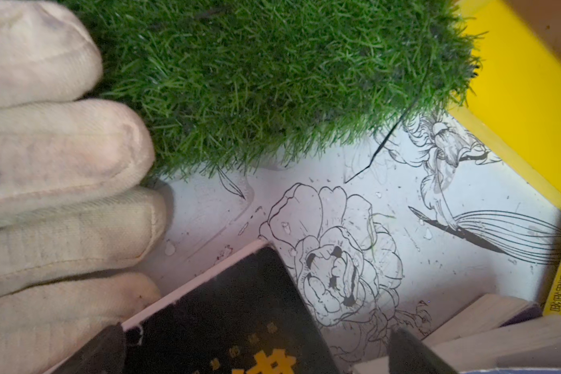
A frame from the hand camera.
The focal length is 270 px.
- planar gripper move to the beige glove at [10, 163]: 9 cm to the left and 5 cm up
- the beige glove at [10, 163] depth: 10 cm
- estimated depth of the black antler book at [218, 350]: 10 cm
